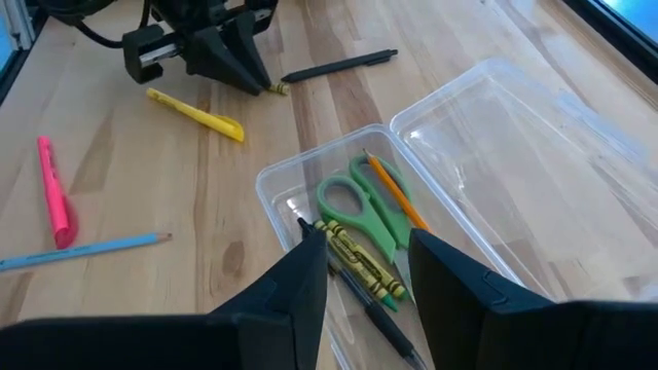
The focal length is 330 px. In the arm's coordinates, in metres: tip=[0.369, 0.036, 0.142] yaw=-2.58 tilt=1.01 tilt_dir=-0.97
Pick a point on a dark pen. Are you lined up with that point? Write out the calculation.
Dark pen: pixel (375, 312)
Spot straight below the gripper: (362, 346)
Offset right in the image ≈ 0.010 m
Offset up in the image ≈ 0.020 m
Image right, in the arm's axes = (cos(yaw), sin(yaw)) = (cos(-2.58), sin(-2.58)) = (-0.846, -0.533)
Image up, in the arm's axes = (-sin(yaw), cos(yaw)) = (0.533, -0.846)
Move = offset right · image right + offset up · image up = 0.010 · (-0.846, -0.533) + 0.020 · (0.533, -0.846) = (0.002, -0.022) m
Goal = tip + move = (0.369, 0.036) + (0.002, -0.022) = (0.371, 0.014) m
Distance to move = √(0.002² + (-0.022)²) = 0.022 m
Lined up (within 0.02 m)? 0.022 ≥ 0.02, so no
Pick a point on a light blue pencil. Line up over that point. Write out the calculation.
Light blue pencil: pixel (16, 262)
Spot straight below the gripper: (362, 346)
Offset right in the image ≈ -0.272 m
Offset up in the image ≈ 0.059 m
Image right, in the arm's axes = (cos(yaw), sin(yaw)) = (cos(-2.58), sin(-2.58)) = (-0.846, -0.533)
Image up, in the arm's axes = (-sin(yaw), cos(yaw)) = (0.533, -0.846)
Move = offset right · image right + offset up · image up = -0.272 · (-0.846, -0.533) + 0.059 · (0.533, -0.846) = (0.262, 0.095) m
Goal = tip + move = (0.369, 0.036) + (0.262, 0.095) = (0.631, 0.131) m
Distance to move = √(0.262² + 0.095²) = 0.279 m
Lined up before the move (within 0.02 m)? 0.279 ≥ 0.02, so no
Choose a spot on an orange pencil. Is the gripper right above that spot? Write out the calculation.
Orange pencil: pixel (373, 160)
Spot straight below the gripper: (362, 346)
Offset right in the image ≈ 0.017 m
Offset up in the image ≈ 0.156 m
Image right, in the arm's axes = (cos(yaw), sin(yaw)) = (cos(-2.58), sin(-2.58)) = (-0.846, -0.533)
Image up, in the arm's axes = (-sin(yaw), cos(yaw)) = (0.533, -0.846)
Move = offset right · image right + offset up · image up = 0.017 · (-0.846, -0.533) + 0.156 · (0.533, -0.846) = (0.069, -0.141) m
Goal = tip + move = (0.369, 0.036) + (0.069, -0.141) = (0.438, -0.105) m
Distance to move = √(0.069² + (-0.141)²) = 0.157 m
Lined up (within 0.02 m)? 0.157 ≥ 0.02, so no
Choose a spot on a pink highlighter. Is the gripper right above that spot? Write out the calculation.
Pink highlighter: pixel (60, 210)
Spot straight below the gripper: (362, 346)
Offset right in the image ≈ -0.252 m
Offset up in the image ≈ 0.102 m
Image right, in the arm's axes = (cos(yaw), sin(yaw)) = (cos(-2.58), sin(-2.58)) = (-0.846, -0.533)
Image up, in the arm's axes = (-sin(yaw), cos(yaw)) = (0.533, -0.846)
Move = offset right · image right + offset up · image up = -0.252 · (-0.846, -0.533) + 0.102 · (0.533, -0.846) = (0.268, 0.048) m
Goal = tip + move = (0.369, 0.036) + (0.268, 0.048) = (0.637, 0.084) m
Distance to move = √(0.268² + 0.048²) = 0.272 m
Lined up (within 0.02 m)? 0.272 ≥ 0.02, so no
